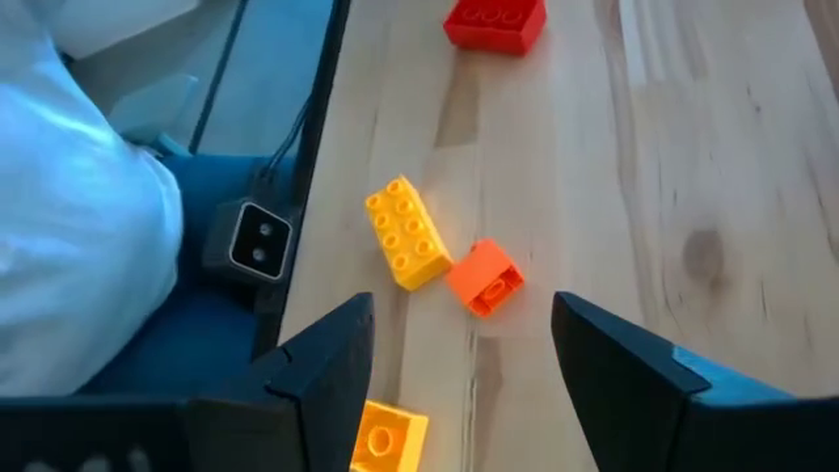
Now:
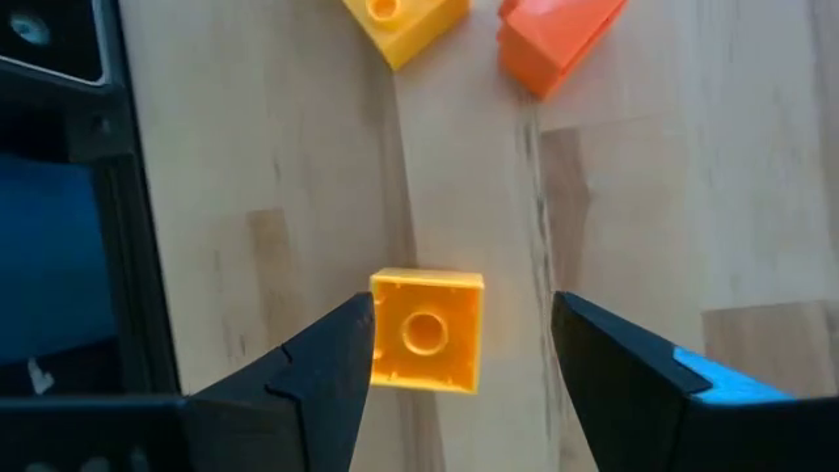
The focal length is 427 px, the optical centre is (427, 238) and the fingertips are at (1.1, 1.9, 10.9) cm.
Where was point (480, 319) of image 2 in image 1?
[418, 441]
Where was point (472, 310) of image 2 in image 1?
[407, 430]
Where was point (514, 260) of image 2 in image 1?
[451, 409]
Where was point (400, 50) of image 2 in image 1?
[409, 283]
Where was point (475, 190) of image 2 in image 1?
[437, 364]
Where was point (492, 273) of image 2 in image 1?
[437, 417]
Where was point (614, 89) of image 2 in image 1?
[523, 319]
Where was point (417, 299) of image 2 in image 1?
[381, 419]
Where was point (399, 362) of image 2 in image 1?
[362, 457]
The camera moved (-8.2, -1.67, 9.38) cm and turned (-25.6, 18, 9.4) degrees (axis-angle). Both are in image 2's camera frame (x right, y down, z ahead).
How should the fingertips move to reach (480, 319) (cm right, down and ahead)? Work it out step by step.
Match in image 1: (418, 441)
Lens distortion: small
Without the rotation = (418, 441) rotated by (25.6, -18, -9.4) degrees = (302, 250)
Shift in x = 302 - 480 = -178 px
Pixels from centre = 302 - 427 = -125 px
Depth = (focal length * move right - pixels from centre * move ahead) / shift = (427 * (-8.2) - (-125) * 9.38) / (-178) = (-3501.4 - (-1172.5)) / (-178) = -2328.9 / (-178) = 13.1 cm
Right of the camera = (x - centre x) * depth / focal length = (480 - 427) * 13.1 / 427 = 1.6 cm
Down from the camera = (y - centre y) * depth / focal length = (319 - 238) * 13.1 / 427 = 2.5 cm
From the fingertips = (right, down, depth) - fingertips = (1.6, 2.5, 13.1) - (1.1, 1.9, 10.9) = (0.5, 0.6, 2.2) cm
Would the fingertips close on that exact spot? no
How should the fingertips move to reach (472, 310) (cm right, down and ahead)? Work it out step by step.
Match in image 1: (407, 430)
Lens distortion: small
Without the rotation = (407, 430) rotated by (25.6, -18, -9.4) degrees = (289, 243)
Shift in x = 289 - 472 = -183 px
Pixels from centre = 289 - 427 = -138 px
Depth = (focal length * move right - pixels from centre * move ahead) / shift = (427 * (-8.2) - (-138) * 9.38) / (-183) = (-3501.4 - (-1294.44)) / (-183) = -2206.96 / (-183) = 12.1 cm
Right of the camera = (x - centre x) * depth / focal length = (472 - 427) * 12.1 / 427 = 1.3 cm
Down from the camera = (y - centre y) * depth / focal length = (310 - 238) * 12.1 / 427 = 2.0 cm
From the fingertips = (right, down, depth) - fingertips = (1.3, 2.0, 12.1) - (1.1, 1.9, 10.9) = (0.2, 0.1, 1.2) cm
Would the fingertips close on that exact spot? maybe
